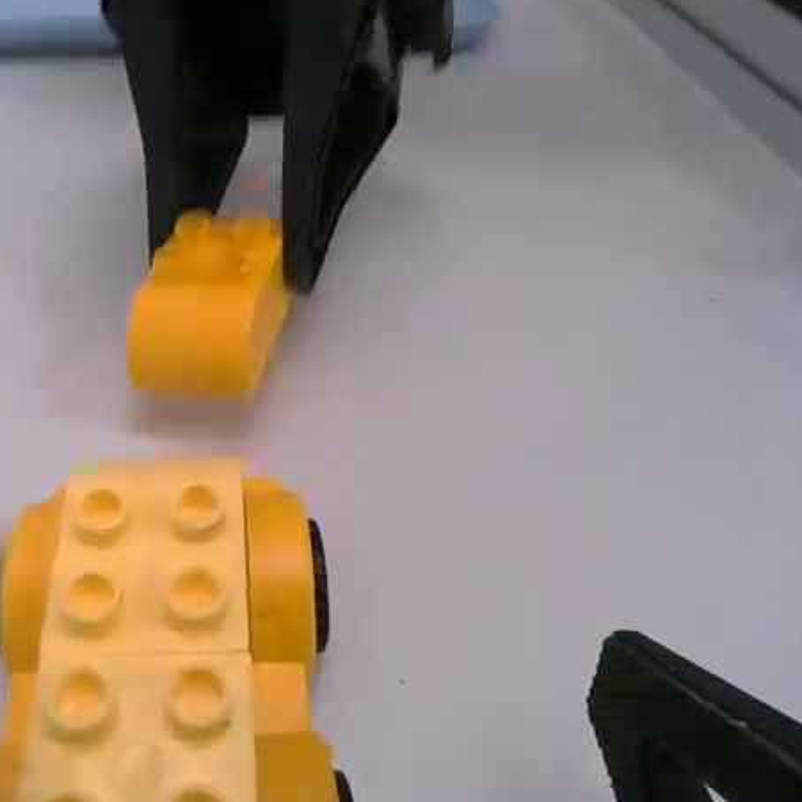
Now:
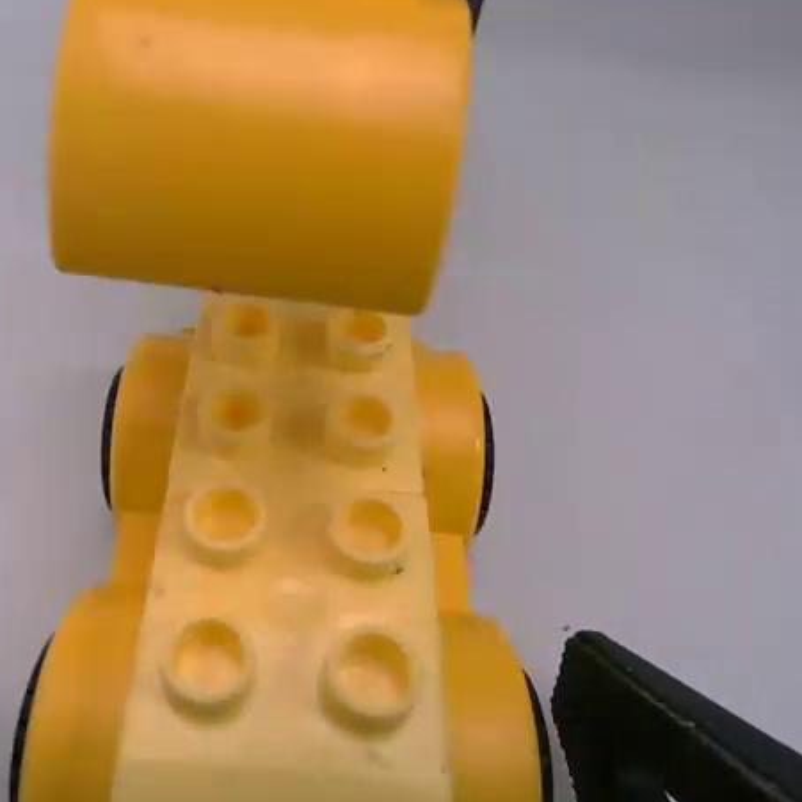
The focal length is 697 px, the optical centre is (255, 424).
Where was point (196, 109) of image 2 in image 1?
moved
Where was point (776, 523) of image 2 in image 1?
[575, 556]
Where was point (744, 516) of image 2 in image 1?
[549, 553]
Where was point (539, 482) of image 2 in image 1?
[382, 542]
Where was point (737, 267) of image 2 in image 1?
[549, 326]
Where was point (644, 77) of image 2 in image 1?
[475, 150]
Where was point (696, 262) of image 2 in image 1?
[516, 324]
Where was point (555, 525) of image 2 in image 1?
[395, 579]
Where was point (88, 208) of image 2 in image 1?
moved
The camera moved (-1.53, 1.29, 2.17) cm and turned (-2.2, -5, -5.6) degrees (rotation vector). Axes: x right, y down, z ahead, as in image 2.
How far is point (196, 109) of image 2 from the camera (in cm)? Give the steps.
Match in image 1: it moved, so can't triangulate
Depth by eye ~ 5.7 cm
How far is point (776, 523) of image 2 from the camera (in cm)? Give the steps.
Match in image 1: (575, 556)
Lens distortion: small
Without the rotation = (575, 556) rotated by (2.2, 5, 5.6) degrees = (635, 568)
Parallax in x = 635 - 776 = -141 px
Pixels from centre = 635 - 255 = 380 px
Depth = (focal length * move right - pixels from centre * move ahead) / parallax = (697 * (-1.53) - 380 * 2.17) / (-141) = (-1066.41 - 824.6) / (-141) = -1891.01 / (-141) = 13.4 cm
